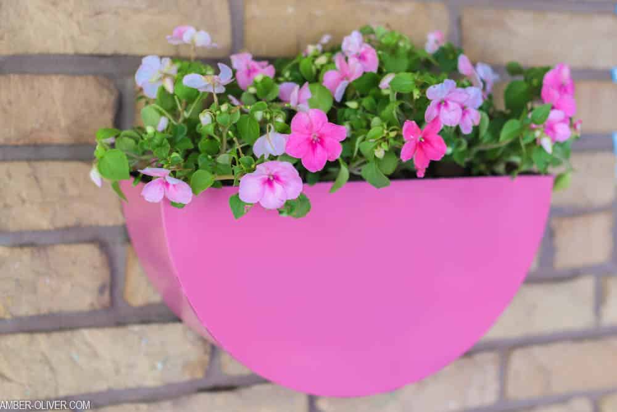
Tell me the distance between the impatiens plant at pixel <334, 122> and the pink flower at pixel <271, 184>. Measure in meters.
0.106m.
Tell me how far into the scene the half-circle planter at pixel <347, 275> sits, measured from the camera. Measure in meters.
0.558m.
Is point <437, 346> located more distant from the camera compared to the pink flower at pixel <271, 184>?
Yes.
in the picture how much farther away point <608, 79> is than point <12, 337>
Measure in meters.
0.144m.
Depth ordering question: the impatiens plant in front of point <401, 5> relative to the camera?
Yes.
